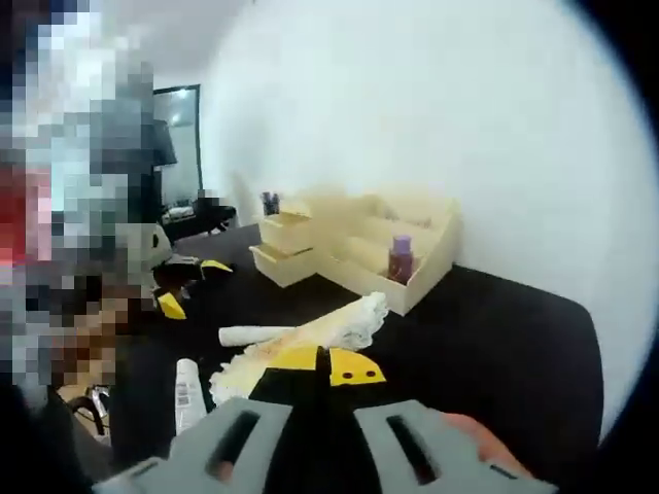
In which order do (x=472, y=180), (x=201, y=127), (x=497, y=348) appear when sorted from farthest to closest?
1. (x=201, y=127)
2. (x=472, y=180)
3. (x=497, y=348)

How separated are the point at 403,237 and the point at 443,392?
22.9 cm

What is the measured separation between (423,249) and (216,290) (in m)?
0.424

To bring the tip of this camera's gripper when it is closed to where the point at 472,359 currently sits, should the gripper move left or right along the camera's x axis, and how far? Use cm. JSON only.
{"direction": "right", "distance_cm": 17.0}

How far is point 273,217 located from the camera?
1.628ft

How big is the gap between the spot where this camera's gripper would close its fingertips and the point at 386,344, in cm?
16.3

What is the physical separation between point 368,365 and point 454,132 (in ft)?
1.556

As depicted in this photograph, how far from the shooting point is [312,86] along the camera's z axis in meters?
0.620

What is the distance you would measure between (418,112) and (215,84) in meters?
1.925

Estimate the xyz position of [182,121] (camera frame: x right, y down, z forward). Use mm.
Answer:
(-1747, -1514, 1897)

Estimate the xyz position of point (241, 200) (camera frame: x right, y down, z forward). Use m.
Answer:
(-0.574, -0.313, 1.370)

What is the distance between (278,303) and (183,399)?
234mm

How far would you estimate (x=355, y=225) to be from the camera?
1.638ft

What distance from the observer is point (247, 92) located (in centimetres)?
96.3

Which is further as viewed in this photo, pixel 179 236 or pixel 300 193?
pixel 179 236

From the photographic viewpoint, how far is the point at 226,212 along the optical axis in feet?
4.789

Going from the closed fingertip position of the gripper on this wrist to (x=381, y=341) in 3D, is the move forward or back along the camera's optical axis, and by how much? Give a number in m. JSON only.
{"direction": "forward", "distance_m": 0.137}

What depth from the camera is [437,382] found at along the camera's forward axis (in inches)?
7.30

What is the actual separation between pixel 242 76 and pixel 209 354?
145.6cm

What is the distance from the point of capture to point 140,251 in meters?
0.234

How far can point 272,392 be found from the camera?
62 mm

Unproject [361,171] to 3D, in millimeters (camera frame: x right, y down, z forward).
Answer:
(99, -213, 587)

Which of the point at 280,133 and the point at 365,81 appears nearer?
the point at 365,81

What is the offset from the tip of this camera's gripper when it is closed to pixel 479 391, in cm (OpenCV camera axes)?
(15.6, 10.4, 2.7)

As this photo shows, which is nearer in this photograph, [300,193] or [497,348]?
[497,348]

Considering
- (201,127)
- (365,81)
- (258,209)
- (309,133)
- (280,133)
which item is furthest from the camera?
(201,127)

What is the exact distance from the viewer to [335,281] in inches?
16.57
